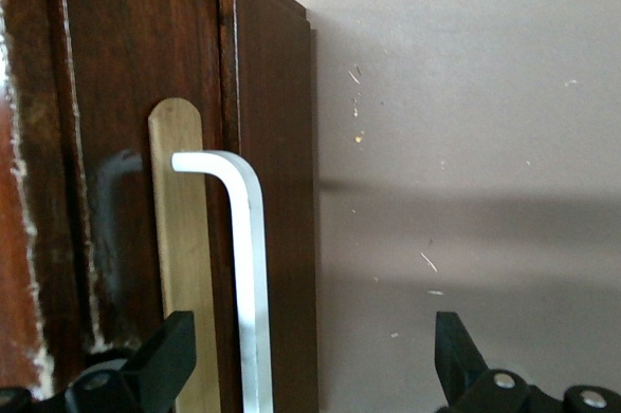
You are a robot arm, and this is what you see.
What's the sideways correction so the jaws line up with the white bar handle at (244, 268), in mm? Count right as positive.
-26

